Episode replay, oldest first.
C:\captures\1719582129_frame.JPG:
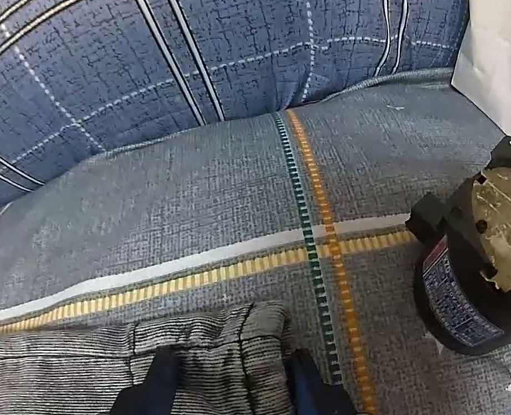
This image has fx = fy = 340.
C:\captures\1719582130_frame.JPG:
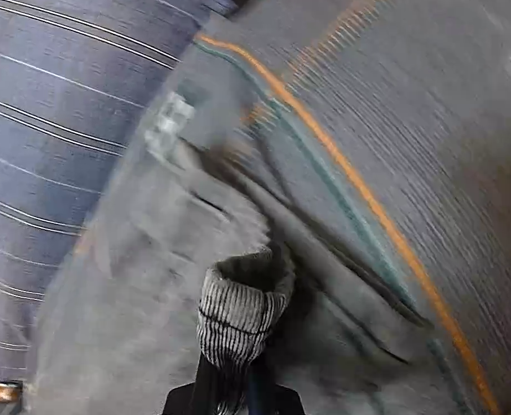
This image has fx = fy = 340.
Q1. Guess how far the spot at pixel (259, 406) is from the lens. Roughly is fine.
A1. About 8 cm.

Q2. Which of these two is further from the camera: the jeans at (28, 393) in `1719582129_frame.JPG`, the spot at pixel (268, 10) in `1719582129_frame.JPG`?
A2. The spot at pixel (268, 10) in `1719582129_frame.JPG`.

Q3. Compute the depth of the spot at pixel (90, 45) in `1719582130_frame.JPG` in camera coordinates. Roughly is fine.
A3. About 39 cm.

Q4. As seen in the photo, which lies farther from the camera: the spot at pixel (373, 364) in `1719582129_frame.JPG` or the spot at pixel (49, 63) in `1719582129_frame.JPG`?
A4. The spot at pixel (49, 63) in `1719582129_frame.JPG`.

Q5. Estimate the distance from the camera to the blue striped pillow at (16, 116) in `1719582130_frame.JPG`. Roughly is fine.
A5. About 41 cm.

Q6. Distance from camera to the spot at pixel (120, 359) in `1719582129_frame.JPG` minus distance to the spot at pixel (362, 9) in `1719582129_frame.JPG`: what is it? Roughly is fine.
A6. About -4 cm.

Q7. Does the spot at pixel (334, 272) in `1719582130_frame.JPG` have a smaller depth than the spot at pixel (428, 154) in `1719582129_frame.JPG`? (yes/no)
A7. Yes.

